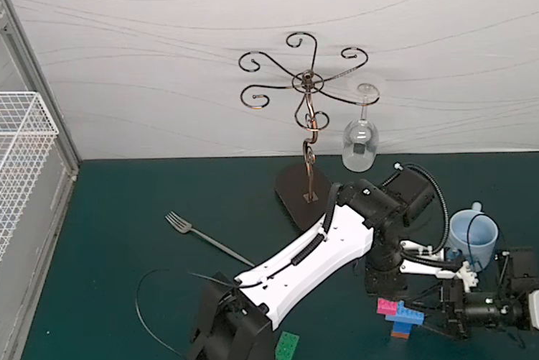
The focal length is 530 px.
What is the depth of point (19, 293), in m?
1.050
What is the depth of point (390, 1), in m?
0.964
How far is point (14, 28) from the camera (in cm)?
98.0
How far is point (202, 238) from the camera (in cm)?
110.8
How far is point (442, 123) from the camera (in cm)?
117.6
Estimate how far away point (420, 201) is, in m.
0.760
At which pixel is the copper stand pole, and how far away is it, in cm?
(308, 85), 91.6 cm
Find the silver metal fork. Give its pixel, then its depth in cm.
(179, 223), 113.3 cm
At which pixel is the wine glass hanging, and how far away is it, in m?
(361, 143), 1.003 m
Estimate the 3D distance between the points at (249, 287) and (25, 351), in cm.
58.1
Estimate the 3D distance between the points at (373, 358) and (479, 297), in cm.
21.7
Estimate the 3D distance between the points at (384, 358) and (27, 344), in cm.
64.4
